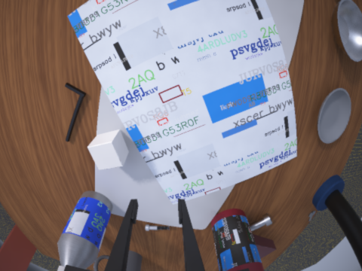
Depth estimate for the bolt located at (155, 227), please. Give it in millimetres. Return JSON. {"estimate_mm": 272}
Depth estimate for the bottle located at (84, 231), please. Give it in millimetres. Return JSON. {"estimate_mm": 175}
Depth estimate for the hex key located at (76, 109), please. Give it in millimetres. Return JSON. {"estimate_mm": 179}
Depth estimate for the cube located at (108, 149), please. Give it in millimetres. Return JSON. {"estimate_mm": 172}
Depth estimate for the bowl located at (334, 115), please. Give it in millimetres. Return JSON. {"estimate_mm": 200}
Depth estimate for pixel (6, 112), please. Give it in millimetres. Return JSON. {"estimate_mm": 173}
